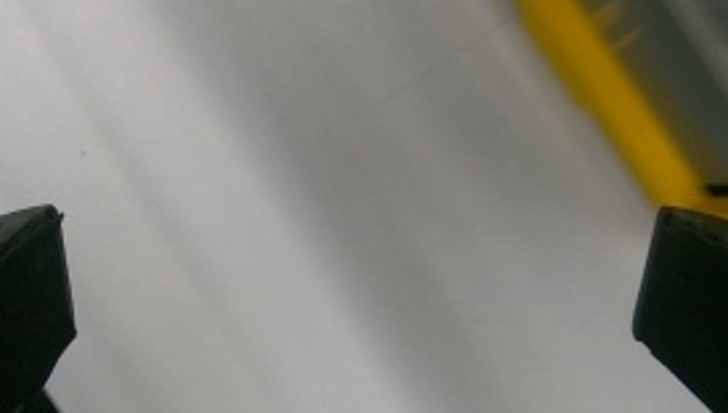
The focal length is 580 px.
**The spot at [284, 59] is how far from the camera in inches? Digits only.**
10.9

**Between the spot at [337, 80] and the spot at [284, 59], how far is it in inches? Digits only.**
1.1

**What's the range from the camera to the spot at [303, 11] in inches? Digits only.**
10.9

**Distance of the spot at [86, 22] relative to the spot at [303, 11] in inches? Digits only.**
4.1

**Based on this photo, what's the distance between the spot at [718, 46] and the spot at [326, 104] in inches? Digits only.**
6.1

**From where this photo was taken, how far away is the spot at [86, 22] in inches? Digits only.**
10.3

